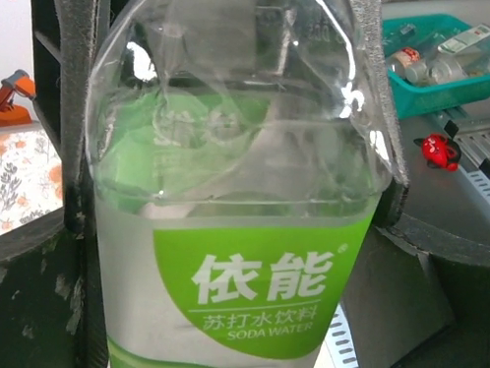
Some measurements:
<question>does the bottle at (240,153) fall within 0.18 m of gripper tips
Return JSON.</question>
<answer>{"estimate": true}</answer>
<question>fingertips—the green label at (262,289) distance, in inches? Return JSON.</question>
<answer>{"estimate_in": 3.2}</answer>
